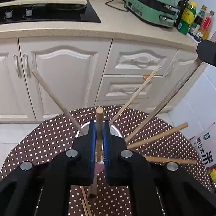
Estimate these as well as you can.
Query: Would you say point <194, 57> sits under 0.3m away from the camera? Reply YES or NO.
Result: NO.
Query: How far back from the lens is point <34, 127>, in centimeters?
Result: ~102.1cm.
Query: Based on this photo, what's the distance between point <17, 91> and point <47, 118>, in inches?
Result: ~13.1in.
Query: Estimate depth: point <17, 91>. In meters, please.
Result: ~0.693m.
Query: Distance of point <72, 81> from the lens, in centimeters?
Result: ~73.6cm.
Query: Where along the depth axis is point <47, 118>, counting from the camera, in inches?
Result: ~38.5in.
